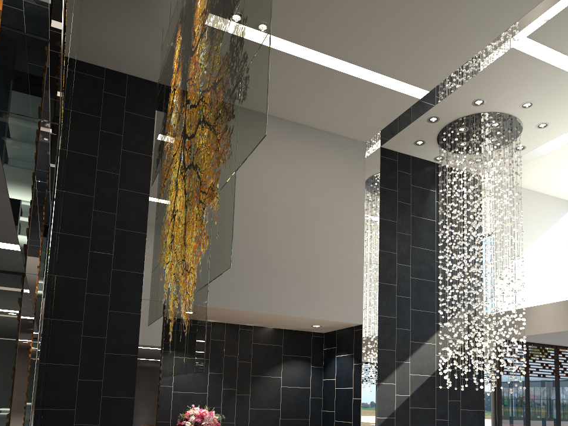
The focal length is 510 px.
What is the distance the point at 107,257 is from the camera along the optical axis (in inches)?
268

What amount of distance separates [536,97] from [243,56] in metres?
6.01

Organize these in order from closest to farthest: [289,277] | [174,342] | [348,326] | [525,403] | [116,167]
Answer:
1. [174,342]
2. [116,167]
3. [289,277]
4. [348,326]
5. [525,403]

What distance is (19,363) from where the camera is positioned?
2.23 meters

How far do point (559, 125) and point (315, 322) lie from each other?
192 inches

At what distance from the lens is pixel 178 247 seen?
426 cm

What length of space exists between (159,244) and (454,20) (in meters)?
4.30

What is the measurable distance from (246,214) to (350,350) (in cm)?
281

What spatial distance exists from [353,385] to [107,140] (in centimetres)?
515

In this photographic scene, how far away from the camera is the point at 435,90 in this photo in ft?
25.7

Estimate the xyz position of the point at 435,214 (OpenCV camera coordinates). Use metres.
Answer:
(2.74, 0.04, 9.44)

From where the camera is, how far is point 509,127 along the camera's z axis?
8.26 metres

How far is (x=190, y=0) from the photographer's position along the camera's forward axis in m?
5.26

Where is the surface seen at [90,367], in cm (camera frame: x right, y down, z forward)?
(-247, 193, 623)

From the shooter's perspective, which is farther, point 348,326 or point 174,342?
point 348,326

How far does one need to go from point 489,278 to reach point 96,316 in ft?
23.0

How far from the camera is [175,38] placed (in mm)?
5863

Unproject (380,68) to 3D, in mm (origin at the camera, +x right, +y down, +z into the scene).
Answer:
(1290, -1851, 7435)

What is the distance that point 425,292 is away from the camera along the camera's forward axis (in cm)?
882

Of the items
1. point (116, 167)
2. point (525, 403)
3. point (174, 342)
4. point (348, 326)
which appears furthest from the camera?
point (525, 403)

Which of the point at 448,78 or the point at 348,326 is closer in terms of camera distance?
the point at 448,78

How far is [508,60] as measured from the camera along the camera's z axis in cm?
718

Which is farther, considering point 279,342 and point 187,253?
point 279,342
